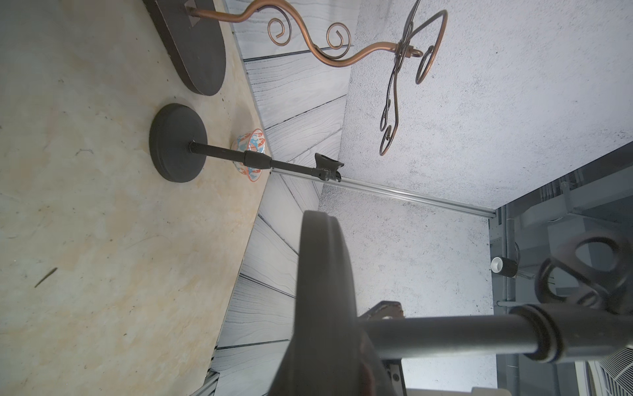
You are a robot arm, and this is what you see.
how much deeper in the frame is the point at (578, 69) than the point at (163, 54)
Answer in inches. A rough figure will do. 5
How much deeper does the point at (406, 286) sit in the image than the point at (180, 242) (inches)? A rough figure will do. 17
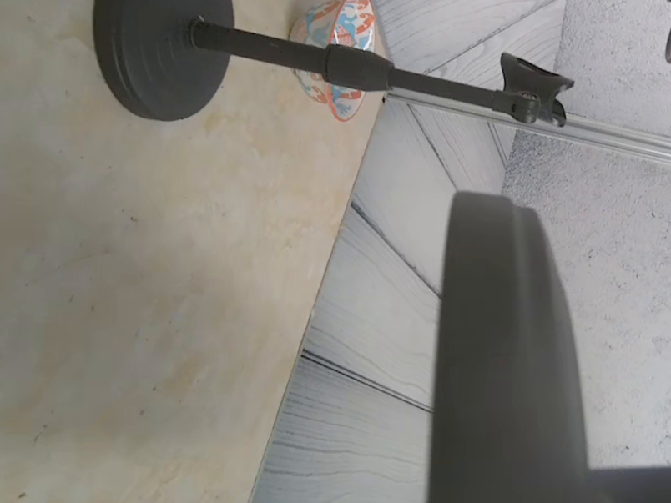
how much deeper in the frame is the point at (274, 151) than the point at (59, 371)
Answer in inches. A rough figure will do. 7
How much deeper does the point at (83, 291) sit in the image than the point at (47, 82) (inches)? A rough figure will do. 3
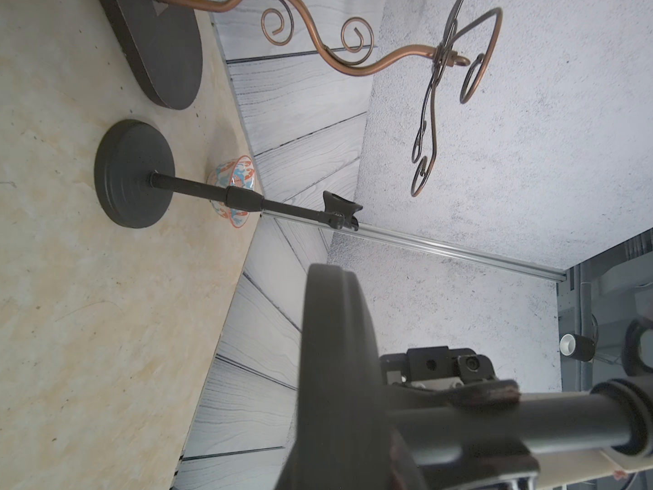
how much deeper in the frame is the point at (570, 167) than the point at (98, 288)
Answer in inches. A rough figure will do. 10
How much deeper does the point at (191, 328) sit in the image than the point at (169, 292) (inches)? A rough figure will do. 4
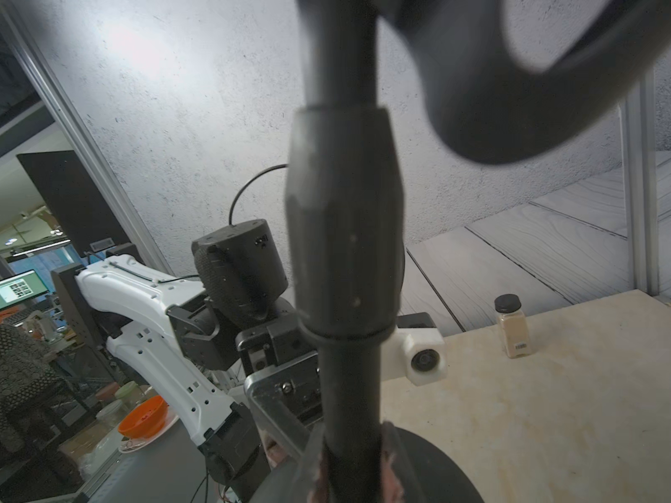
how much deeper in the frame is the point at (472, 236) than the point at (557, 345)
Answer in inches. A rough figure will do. 4
